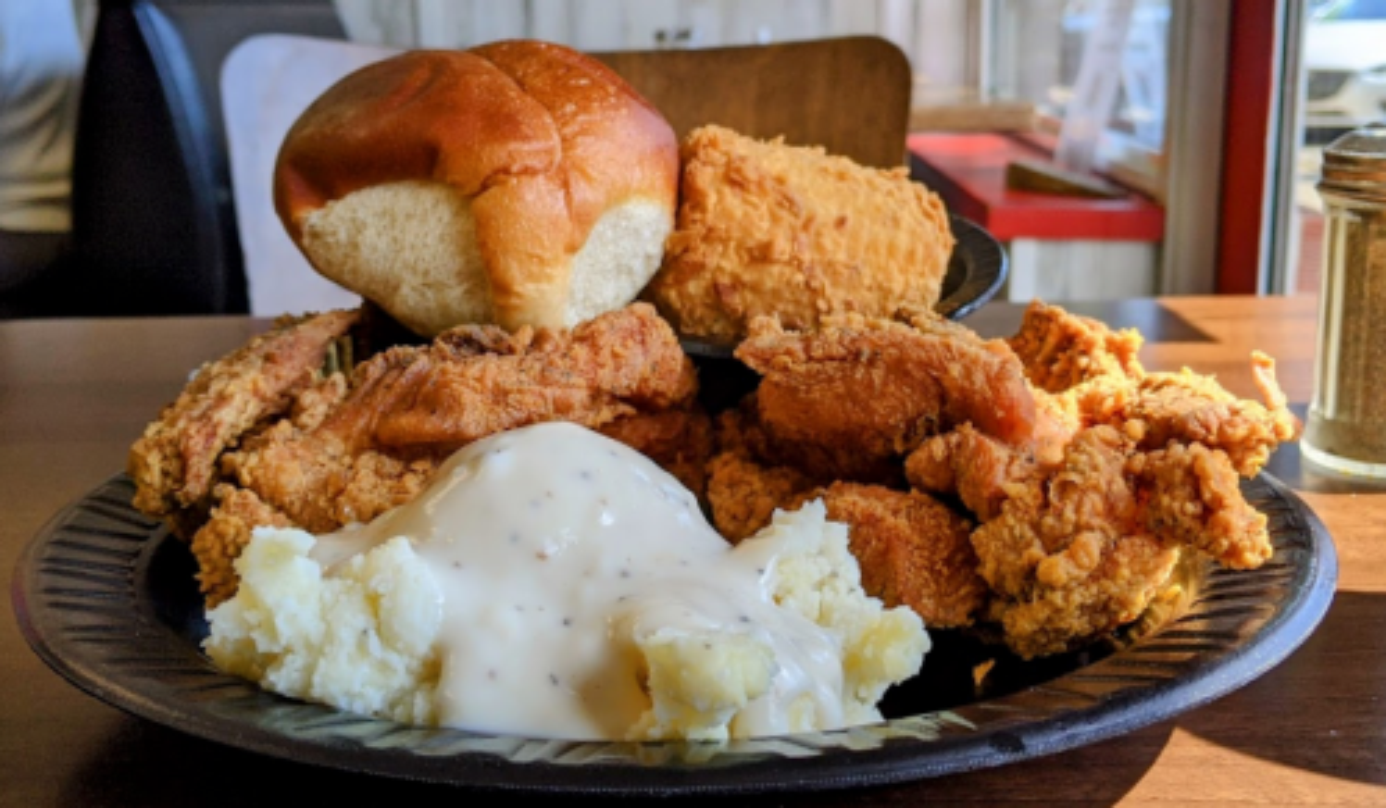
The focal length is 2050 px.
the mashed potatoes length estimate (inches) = 4.7
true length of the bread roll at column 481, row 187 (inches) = 3.5
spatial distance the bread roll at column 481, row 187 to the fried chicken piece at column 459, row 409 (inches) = 2.7
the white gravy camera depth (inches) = 14.0
